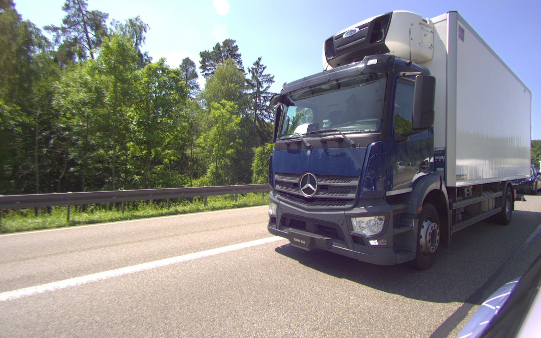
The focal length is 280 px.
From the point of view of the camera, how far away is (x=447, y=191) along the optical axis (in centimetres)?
481

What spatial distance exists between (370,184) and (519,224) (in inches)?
258

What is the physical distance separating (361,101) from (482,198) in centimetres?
288

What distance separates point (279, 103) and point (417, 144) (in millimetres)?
2298

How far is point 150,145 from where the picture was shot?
18.4 m

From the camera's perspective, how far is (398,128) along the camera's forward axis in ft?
14.0

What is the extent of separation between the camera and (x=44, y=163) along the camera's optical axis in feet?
68.1

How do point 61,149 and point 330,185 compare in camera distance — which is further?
point 61,149

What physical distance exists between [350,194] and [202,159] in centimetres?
3538

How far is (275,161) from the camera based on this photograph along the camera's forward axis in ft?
16.7

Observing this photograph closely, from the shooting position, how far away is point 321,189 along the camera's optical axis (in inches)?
159

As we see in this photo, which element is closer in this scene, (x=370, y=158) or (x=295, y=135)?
(x=370, y=158)

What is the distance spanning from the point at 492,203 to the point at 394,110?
14.0 feet

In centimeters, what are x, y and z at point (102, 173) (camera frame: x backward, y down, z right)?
(-2324, 61, -1368)

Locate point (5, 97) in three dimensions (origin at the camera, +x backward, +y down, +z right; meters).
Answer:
(-19.37, -4.52, -18.10)

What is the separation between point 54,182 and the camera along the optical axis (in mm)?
21606

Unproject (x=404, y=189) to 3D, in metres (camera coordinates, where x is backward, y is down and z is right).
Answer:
(-3.70, 0.30, 1.82)

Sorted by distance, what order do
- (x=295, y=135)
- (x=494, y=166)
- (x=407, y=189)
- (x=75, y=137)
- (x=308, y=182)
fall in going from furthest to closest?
(x=75, y=137) > (x=494, y=166) > (x=295, y=135) > (x=308, y=182) > (x=407, y=189)

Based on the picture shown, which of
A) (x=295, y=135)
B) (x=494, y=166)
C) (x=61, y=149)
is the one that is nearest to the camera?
(x=295, y=135)

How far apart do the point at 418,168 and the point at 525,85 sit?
7412 mm

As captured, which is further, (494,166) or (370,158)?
(494,166)

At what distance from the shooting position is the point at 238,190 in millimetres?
10392

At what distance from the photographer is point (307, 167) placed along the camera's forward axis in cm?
426
